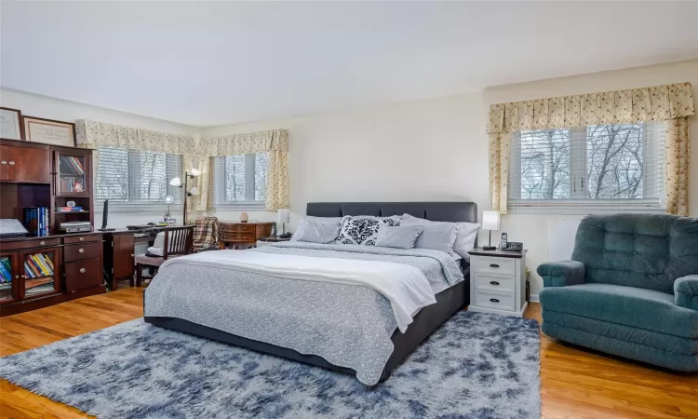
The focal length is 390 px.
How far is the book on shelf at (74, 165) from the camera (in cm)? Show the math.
Endpoints: (70, 156), (83, 174)
Actual span: about 28.0 cm
Span in the image = sqrt((83 - 70)^2 + (174 - 156)^2) = 22 px
Depth = focal length * actual span / span in the image = 390 * 28.0 / 22 = 496.4 cm
